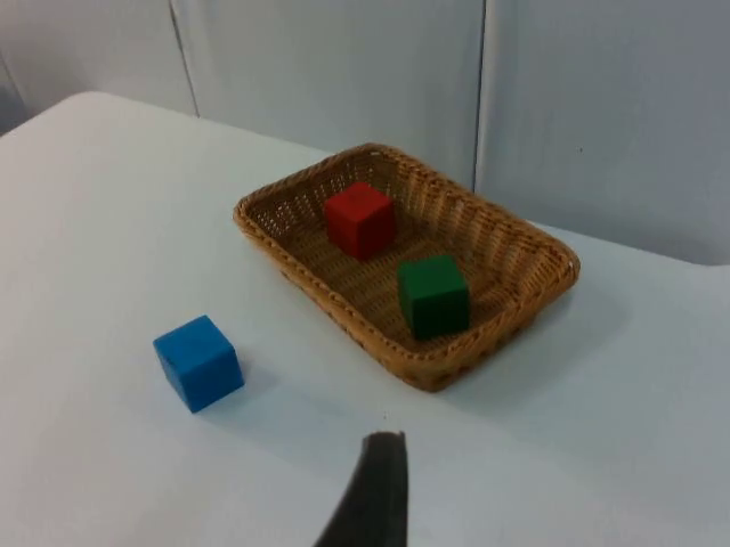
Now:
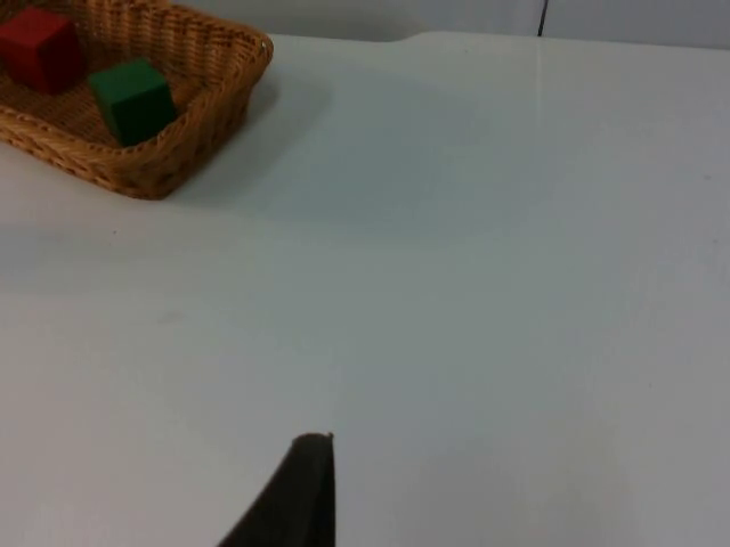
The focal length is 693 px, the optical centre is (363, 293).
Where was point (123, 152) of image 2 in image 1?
[415, 357]
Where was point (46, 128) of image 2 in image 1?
[351, 312]
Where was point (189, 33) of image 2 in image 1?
[496, 232]
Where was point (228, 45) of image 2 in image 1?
[533, 252]
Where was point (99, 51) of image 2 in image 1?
[408, 224]
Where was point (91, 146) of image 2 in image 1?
[387, 342]
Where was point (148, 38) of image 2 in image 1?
[456, 225]
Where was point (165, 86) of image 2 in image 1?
[465, 287]
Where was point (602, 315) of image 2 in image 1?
out of view
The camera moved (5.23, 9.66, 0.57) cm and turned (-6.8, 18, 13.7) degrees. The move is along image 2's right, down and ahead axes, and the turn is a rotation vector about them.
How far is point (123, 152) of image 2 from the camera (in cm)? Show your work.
Same point in image 1: (415, 357)
Lens distortion: small
Corrected for the turn = (415, 357) rotated by (6.8, -18, -13.7) degrees = (200, 287)
Shift in y = 287 - 152 = 135 px
Pixels from centre = 287 - 293 = -6 px
Depth = (focal length × move down - pixels from centre × move ahead) / shift = (693 × 9.66 - (-6) × 0.57) / 135 = (6694.38 - (-3.42)) / 135 = 6697.8 / 135 = 49.6 cm
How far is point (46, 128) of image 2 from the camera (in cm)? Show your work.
Same point in image 1: (351, 312)
Lens distortion: small
Corrected for the turn = (351, 312) rotated by (6.8, -18, -13.7) degrees = (121, 258)
Shift in y = 258 - 128 = 130 px
Pixels from centre = 258 - 293 = -35 px
Depth = (focal length × move down - pixels from centre × move ahead) / shift = (693 × 9.66 - (-35) × 0.57) / 130 = (6694.38 - (-19.95)) / 130 = 6714.33 / 130 = 51.6 cm
